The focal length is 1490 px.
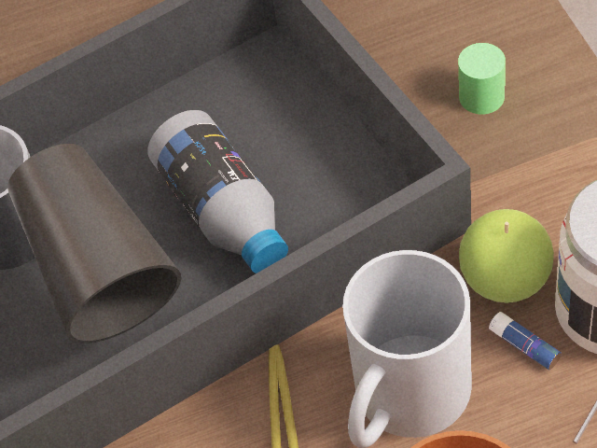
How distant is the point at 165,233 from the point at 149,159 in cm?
7.1

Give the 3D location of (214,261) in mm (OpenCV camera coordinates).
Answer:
(-60, 27, 1063)

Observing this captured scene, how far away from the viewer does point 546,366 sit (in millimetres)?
983

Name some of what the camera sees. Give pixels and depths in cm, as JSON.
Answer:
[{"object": "cup", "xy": [90, 245], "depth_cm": 93.3}, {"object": "cylinder", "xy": [481, 78], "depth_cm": 108.2}]

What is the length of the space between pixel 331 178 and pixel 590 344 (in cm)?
23.2

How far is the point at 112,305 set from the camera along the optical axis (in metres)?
0.995

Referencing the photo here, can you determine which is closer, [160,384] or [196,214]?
[160,384]

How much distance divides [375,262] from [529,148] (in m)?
0.222

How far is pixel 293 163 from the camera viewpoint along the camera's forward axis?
1104mm

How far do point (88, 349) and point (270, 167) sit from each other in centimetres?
19.3

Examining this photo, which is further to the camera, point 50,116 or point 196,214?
point 50,116

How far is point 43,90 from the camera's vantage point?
1091mm

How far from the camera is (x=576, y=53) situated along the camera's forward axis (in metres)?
1.140

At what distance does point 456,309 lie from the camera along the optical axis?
94.8cm

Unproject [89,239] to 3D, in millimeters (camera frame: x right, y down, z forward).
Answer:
(-132, 10, 936)

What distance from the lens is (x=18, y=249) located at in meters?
1.064

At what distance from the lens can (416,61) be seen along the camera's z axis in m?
1.152

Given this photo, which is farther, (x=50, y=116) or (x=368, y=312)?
(x=50, y=116)
